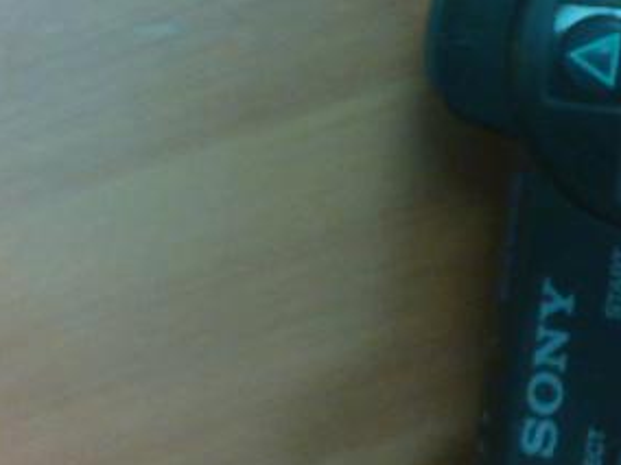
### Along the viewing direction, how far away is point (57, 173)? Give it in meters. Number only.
0.222

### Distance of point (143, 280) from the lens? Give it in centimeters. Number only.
22.6

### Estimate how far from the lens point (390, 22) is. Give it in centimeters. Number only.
21.6

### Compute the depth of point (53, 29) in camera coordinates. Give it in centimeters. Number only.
21.6

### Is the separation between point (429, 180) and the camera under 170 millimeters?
No

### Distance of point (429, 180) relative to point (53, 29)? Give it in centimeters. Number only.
6.7

